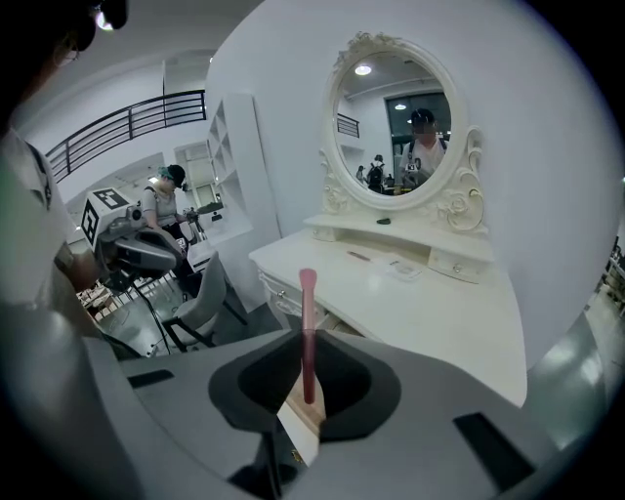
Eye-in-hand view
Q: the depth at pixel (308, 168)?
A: 78.3 cm from the camera.
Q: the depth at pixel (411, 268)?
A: 40.3 cm from the camera.
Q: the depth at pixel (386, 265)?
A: 44.1 cm from the camera.
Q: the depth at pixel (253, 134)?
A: 93.3 cm from the camera.
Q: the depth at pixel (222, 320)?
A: 129.3 cm from the camera.
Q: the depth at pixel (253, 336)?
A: 111.6 cm from the camera.
